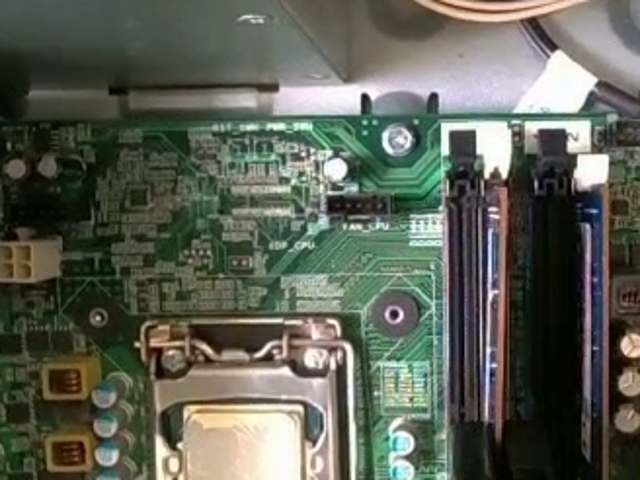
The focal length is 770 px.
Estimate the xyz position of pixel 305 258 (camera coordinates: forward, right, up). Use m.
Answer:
(0.196, -0.003, -0.005)

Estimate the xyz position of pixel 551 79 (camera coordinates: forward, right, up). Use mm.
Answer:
(185, 57, 40)

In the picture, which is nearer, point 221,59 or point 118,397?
point 221,59

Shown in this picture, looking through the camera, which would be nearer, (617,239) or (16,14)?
(16,14)

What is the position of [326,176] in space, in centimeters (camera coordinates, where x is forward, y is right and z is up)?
(18.8, 0.2, 1.5)

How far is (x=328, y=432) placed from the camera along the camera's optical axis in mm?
193

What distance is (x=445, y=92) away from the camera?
19.7 centimetres

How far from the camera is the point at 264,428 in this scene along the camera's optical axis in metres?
0.195

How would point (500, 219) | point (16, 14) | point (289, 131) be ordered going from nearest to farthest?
1. point (16, 14)
2. point (500, 219)
3. point (289, 131)

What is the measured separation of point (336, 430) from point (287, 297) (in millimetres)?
35

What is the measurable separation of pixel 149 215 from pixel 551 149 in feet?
0.330

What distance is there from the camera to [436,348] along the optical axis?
7.56 inches

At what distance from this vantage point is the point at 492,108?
194 mm

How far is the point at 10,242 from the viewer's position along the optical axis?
0.639 ft

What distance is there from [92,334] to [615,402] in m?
0.131

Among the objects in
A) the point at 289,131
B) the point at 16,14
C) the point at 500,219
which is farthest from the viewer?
the point at 289,131

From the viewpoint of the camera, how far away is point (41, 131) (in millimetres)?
204

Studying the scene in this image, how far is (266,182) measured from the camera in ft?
0.644

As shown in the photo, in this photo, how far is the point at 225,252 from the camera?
0.199m

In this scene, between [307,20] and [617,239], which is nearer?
[307,20]

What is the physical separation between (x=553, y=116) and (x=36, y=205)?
131 mm

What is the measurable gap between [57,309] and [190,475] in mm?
54

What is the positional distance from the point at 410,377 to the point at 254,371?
3.9cm
